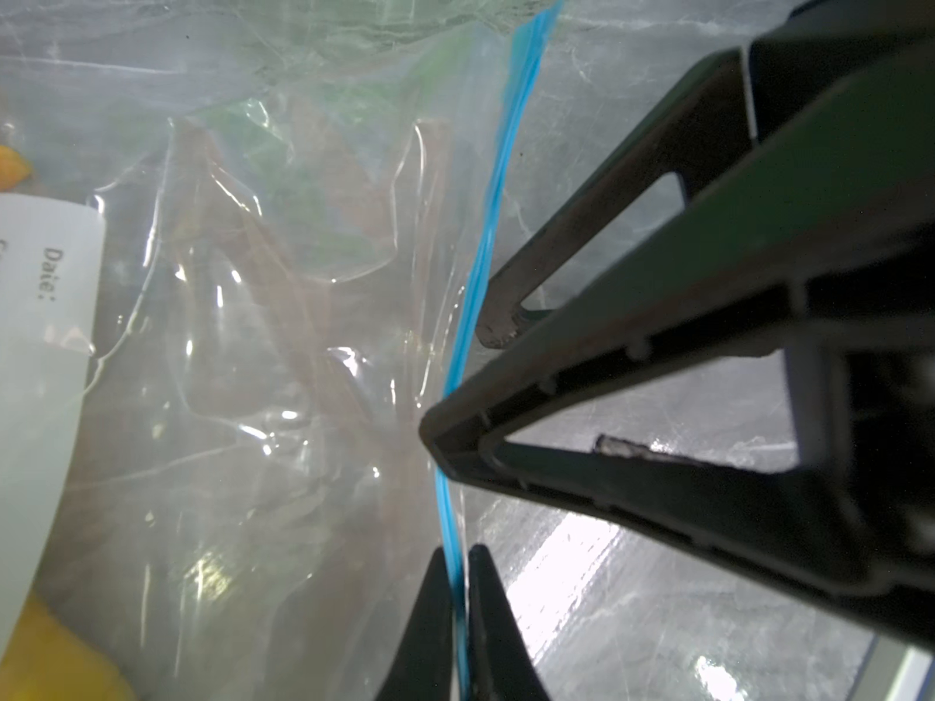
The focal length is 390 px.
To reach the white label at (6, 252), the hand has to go left.
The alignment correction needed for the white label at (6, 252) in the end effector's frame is 11.8 centimeters left and 6.2 centimeters up.
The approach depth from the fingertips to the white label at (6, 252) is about 3.8 centimeters.
